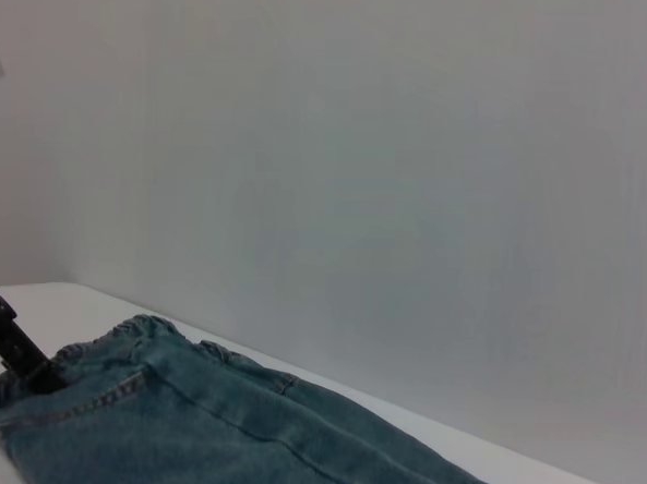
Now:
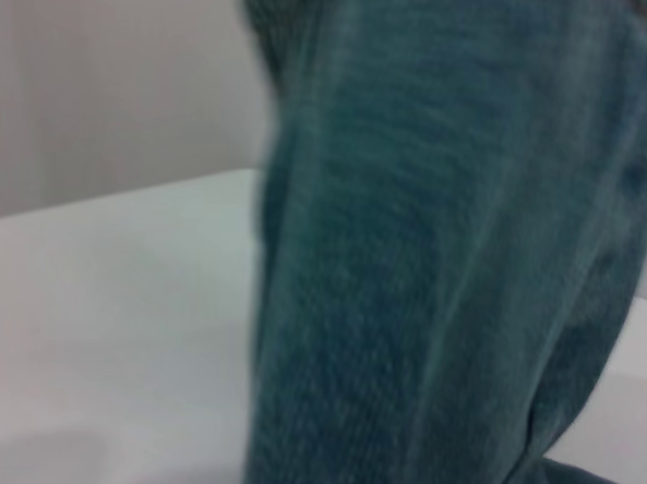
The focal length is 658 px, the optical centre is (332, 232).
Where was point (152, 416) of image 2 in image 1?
out of view
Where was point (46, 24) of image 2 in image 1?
out of view
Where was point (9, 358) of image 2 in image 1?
out of view
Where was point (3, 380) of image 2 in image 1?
out of view
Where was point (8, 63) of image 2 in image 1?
out of view
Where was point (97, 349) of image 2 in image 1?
out of view
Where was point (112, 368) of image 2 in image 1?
out of view
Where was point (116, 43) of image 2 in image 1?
out of view
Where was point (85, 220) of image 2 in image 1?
out of view
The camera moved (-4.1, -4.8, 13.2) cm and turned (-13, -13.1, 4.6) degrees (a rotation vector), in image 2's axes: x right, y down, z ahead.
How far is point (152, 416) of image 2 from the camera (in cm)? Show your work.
In image 1: out of view, so can't triangulate
Estimated depth ≈ 30.8 cm
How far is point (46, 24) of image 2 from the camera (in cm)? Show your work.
In image 1: out of view, so can't triangulate
Estimated depth ≈ 78.9 cm
